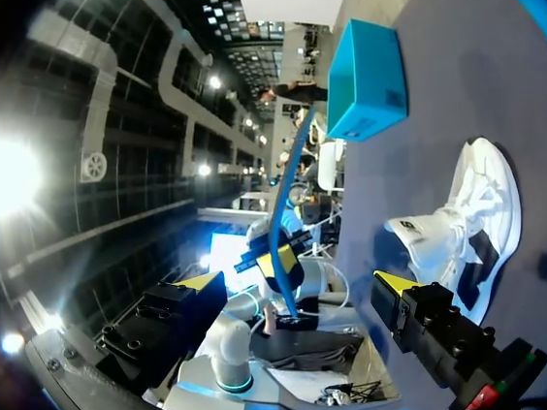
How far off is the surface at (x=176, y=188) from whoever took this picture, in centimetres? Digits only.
640.8

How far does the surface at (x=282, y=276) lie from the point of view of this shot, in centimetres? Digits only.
20.7

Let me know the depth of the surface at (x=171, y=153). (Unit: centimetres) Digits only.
594.2

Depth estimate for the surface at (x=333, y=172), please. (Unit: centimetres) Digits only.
173.0

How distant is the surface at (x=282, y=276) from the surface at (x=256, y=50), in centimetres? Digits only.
844.9

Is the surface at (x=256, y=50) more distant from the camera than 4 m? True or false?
True

